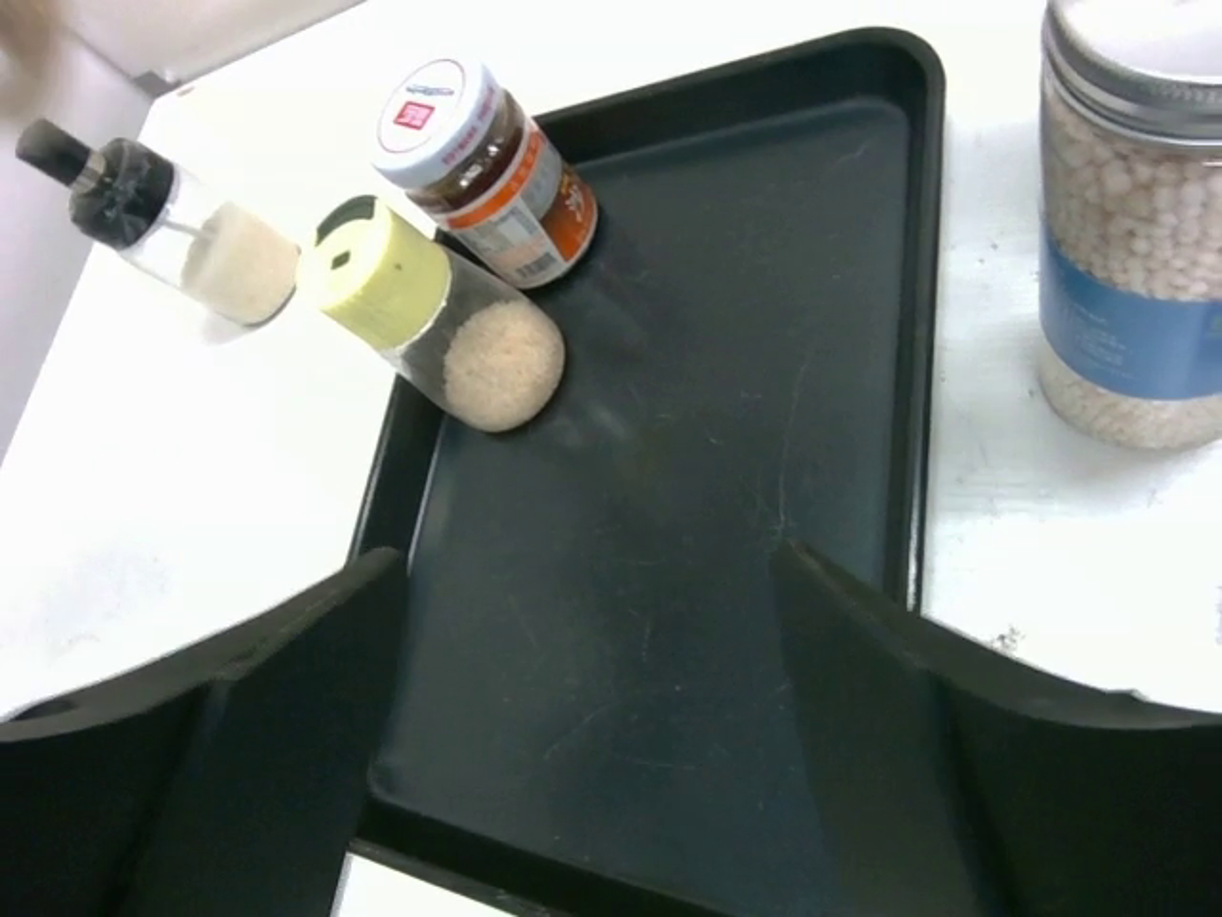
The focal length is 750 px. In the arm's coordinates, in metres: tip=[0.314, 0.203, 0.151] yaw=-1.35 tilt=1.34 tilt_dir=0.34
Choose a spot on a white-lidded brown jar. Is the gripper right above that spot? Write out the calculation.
White-lidded brown jar: pixel (487, 169)
Spot straight below the gripper: (789, 665)
Error right in the picture: about -0.075 m
Error up in the picture: about 0.190 m
Picture right, in the arm's axes = (cos(yaw), sin(yaw)) = (cos(-1.35), sin(-1.35)) = (0.219, -0.976)
Picture up, in the arm's axes = (-sin(yaw), cos(yaw)) = (0.976, 0.219)
Move = error right * picture right + error up * picture up = -0.075 * (0.219, -0.976) + 0.190 * (0.976, 0.219) = (0.169, 0.115) m
Goal = tip + move = (0.314, 0.203) + (0.169, 0.115) = (0.483, 0.318) m
Distance to move = sqrt(0.169^2 + 0.115^2) = 0.204 m
Lined up (within 0.02 m)? 0.204 >= 0.02, so no
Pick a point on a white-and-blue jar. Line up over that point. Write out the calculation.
White-and-blue jar: pixel (1127, 230)
Spot straight below the gripper: (789, 665)
Error right in the picture: about 0.107 m
Error up in the picture: about 0.053 m
Picture right, in the arm's axes = (cos(yaw), sin(yaw)) = (cos(-1.35), sin(-1.35)) = (0.219, -0.976)
Picture up, in the arm's axes = (-sin(yaw), cos(yaw)) = (0.976, 0.219)
Move = error right * picture right + error up * picture up = 0.107 * (0.219, -0.976) + 0.053 * (0.976, 0.219) = (0.075, -0.093) m
Goal = tip + move = (0.314, 0.203) + (0.075, -0.093) = (0.389, 0.110) m
Distance to move = sqrt(0.075^2 + (-0.093)^2) = 0.119 m
Lined up to begin with (within 0.02 m)? 0.119 >= 0.02, so no
